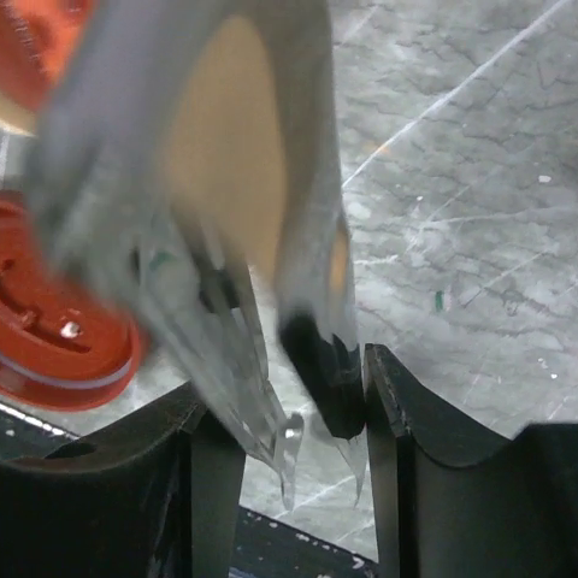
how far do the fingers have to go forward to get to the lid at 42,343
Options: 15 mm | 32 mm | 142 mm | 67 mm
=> 67 mm
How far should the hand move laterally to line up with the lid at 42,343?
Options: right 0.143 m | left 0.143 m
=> left 0.143 m
